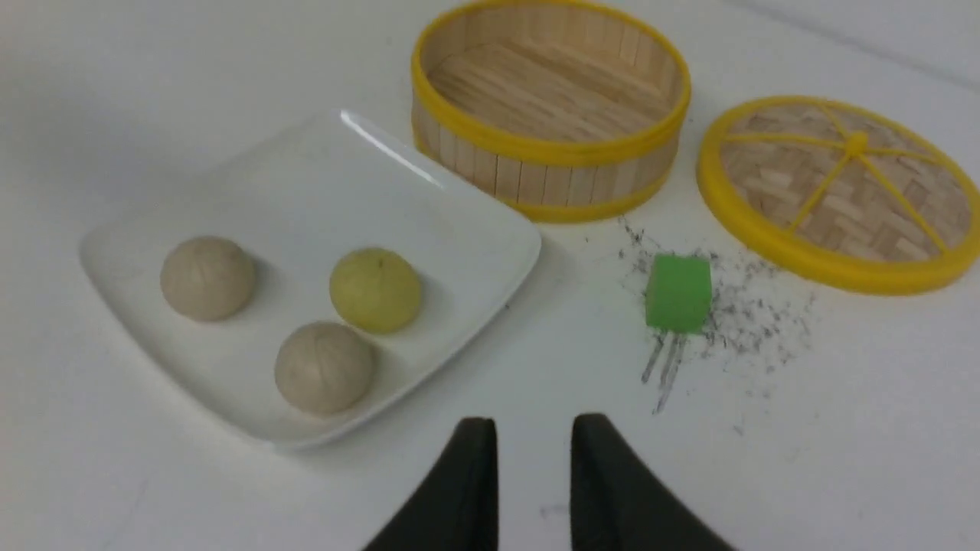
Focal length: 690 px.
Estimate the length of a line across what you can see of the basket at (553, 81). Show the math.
Actual size: about 20.7 cm
Edges: (412, 110), (685, 110)
Size in the image = 685 - 412 = 273 px
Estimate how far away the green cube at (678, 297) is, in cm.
45.1
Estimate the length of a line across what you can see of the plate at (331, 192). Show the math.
Actual size: about 23.7 cm
Edges: (162, 371), (455, 176)
Size in the image = sqrt((455 - 162)^2 + (371 - 176)^2) = 352 px
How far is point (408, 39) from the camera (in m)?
0.69
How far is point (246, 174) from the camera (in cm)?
52.8
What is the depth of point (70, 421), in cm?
38.8
